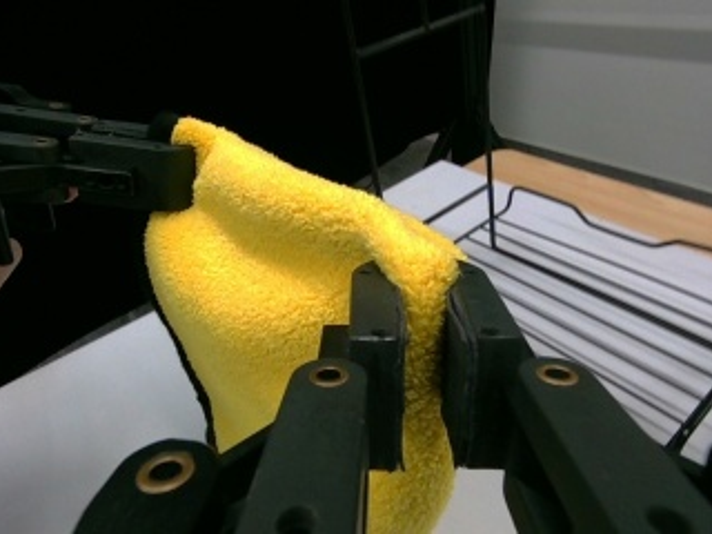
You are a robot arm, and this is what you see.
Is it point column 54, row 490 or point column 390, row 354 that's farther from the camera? Point column 54, row 490
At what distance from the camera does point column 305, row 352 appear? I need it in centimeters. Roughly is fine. 12 centimeters
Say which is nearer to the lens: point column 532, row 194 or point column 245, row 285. Point column 245, row 285
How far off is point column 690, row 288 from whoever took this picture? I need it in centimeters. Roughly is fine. 33 centimeters
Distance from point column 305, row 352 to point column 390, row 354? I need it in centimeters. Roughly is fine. 5 centimeters
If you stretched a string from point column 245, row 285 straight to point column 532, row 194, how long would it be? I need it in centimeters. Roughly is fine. 39 centimeters
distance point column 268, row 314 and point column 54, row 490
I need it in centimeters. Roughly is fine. 27 centimeters
